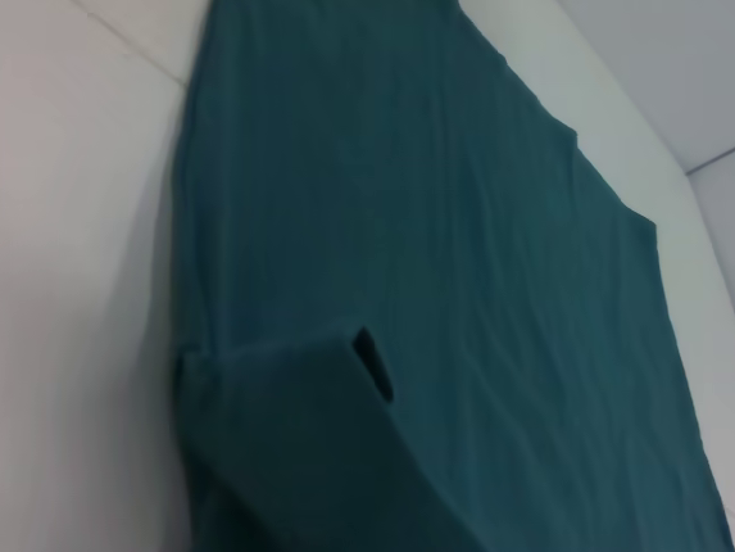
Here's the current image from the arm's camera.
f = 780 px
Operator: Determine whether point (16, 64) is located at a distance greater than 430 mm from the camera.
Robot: No
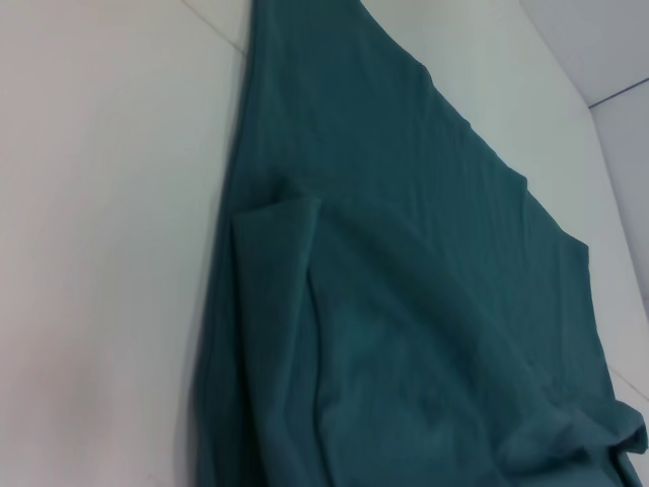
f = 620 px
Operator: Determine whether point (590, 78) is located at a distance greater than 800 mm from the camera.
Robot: Yes
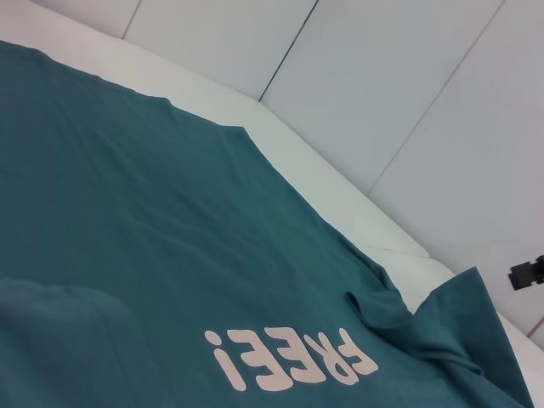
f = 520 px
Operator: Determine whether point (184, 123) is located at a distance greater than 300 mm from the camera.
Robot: Yes
